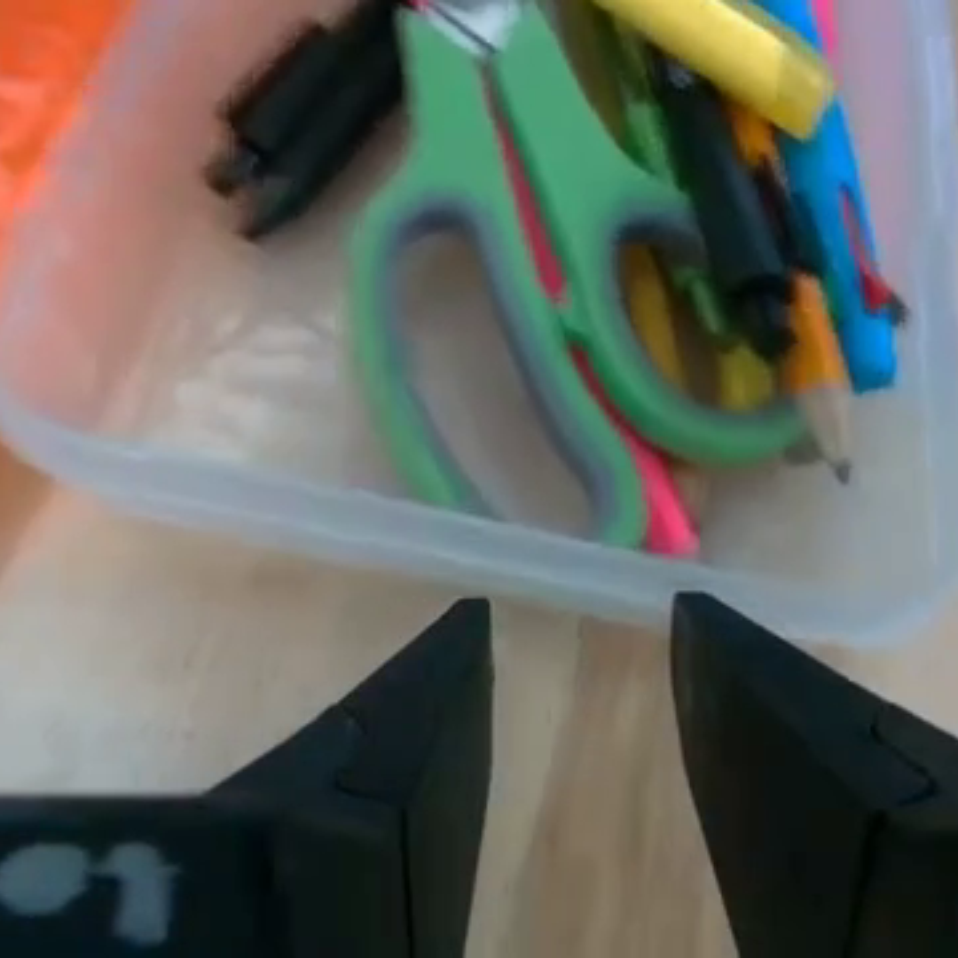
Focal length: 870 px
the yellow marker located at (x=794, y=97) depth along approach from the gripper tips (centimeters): 5.3
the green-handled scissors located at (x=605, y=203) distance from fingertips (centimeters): 7.0
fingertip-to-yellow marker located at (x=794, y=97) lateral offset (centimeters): right by 3.4
